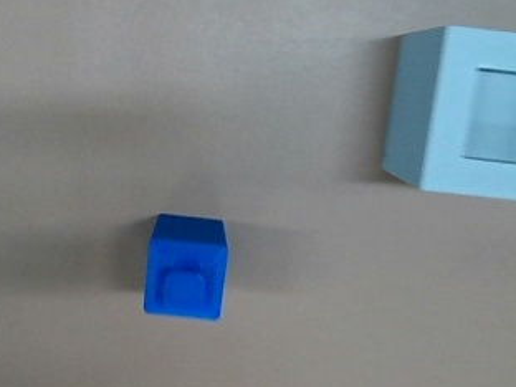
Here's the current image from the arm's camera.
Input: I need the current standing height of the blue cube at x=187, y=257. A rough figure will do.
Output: 8 centimeters.
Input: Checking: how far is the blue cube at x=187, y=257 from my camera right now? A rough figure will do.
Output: 37 centimeters.
